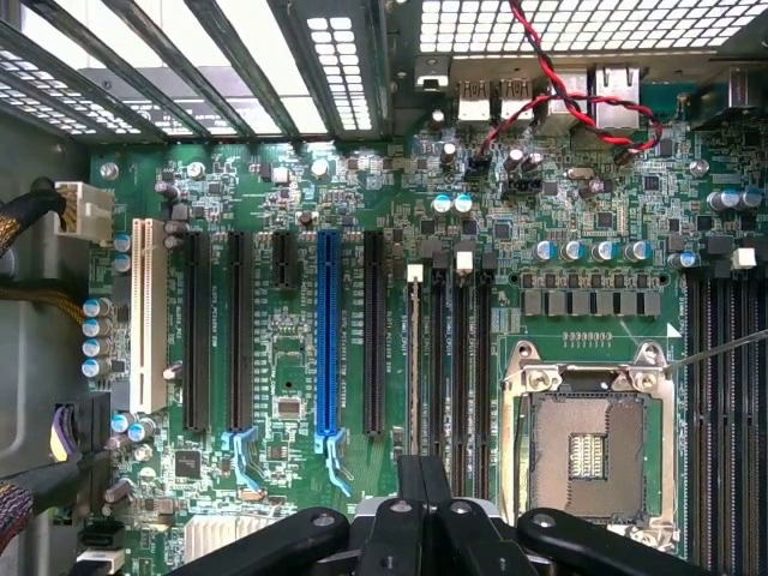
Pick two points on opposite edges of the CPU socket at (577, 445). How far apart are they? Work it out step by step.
Actual size: about 7.7 cm
Endpoints: (501, 445), (675, 445)
Apparent size = 675 - 501 = 174 px
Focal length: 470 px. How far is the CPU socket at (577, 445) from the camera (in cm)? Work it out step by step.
Depth = focal length * actual size / apparent size = 470 * 7.7 / 174 = 20.8 cm
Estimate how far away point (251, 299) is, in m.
0.218
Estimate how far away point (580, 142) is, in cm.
20.4
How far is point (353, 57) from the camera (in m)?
0.142
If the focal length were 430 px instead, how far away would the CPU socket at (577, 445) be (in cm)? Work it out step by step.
Depth = focal length * actual size / apparent size = 430 * 7.7 / 174 = 19.0 cm
